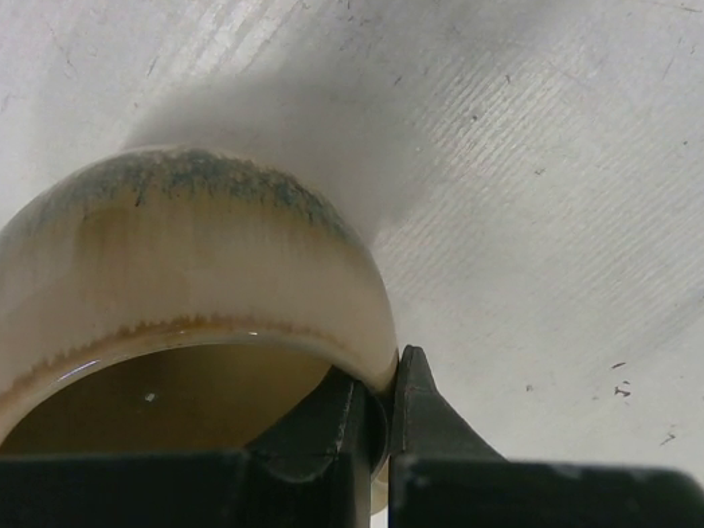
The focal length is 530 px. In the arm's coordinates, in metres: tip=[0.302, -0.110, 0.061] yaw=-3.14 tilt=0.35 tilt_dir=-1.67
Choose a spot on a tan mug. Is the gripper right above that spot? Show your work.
Tan mug: at (180, 276)
Going straight down, the gripper lands at: (387, 269)
Error right in the picture ≈ -0.035 m
Error up in the picture ≈ 0.048 m
Picture right, in the arm's axes = (cos(yaw), sin(yaw)) = (cos(-3.14), sin(-3.14)) = (-1.000, -0.002)
Picture up, in the arm's axes = (-sin(yaw), cos(yaw)) = (0.002, -1.000)
Move = error right × picture right + error up × picture up = -0.035 × (-1.000, -0.002) + 0.048 × (0.002, -1.000) = (0.035, -0.048) m
New position = tip + move = (0.302, -0.110) + (0.035, -0.048) = (0.337, -0.158) m
Length of the move = √(0.035² + (-0.048)²) = 0.059 m
Lined up (within 0.02 m)? 0.059 ≥ 0.02, so no
